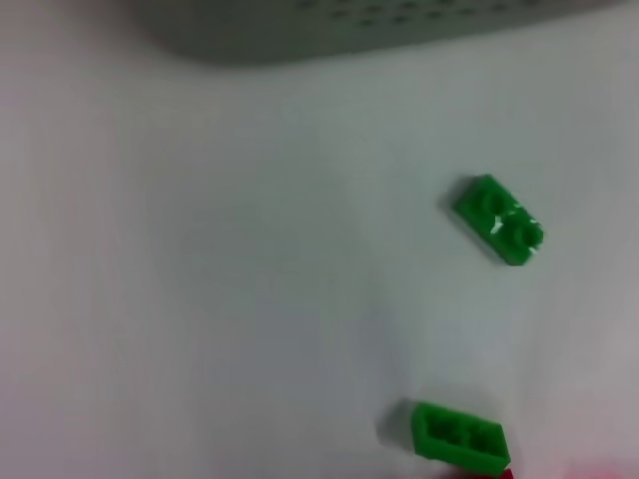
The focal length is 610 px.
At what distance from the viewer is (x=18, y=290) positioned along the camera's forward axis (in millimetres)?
195

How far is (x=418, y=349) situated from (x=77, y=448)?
118 millimetres

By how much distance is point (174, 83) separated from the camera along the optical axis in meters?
0.203

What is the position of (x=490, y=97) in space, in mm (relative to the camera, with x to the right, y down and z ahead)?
(64, -52, 220)

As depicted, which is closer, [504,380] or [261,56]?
[261,56]

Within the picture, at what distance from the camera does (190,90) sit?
20.4 centimetres

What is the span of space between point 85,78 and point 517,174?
0.152 metres

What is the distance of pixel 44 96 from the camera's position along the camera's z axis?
0.647ft

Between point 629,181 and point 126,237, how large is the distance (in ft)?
0.596

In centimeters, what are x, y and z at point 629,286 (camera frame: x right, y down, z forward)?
(11.7, 1.6, 22.8)

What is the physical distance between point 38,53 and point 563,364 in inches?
8.25

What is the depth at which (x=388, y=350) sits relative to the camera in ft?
0.701

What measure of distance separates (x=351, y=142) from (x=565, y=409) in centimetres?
12.5

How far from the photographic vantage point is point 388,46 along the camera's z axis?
0.700 feet

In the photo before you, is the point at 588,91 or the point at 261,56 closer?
the point at 261,56

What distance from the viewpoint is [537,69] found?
0.222 metres

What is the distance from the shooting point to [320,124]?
0.690 feet

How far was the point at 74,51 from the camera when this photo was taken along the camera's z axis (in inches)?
7.82

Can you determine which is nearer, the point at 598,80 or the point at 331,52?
the point at 331,52

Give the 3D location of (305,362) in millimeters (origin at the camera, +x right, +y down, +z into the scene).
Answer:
(-3, 41, 209)

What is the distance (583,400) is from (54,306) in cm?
18.8
